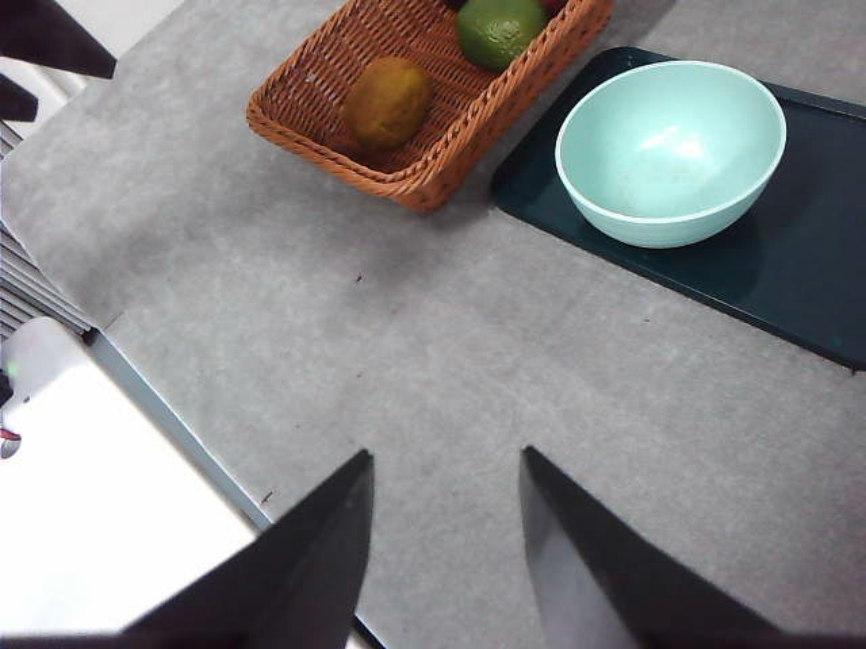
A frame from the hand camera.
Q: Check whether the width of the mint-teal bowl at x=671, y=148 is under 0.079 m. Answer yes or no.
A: No
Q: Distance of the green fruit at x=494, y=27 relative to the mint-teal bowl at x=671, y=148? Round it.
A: 15 cm
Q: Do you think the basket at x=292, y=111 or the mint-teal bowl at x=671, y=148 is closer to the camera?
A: The mint-teal bowl
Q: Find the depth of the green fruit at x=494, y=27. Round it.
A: 43 cm
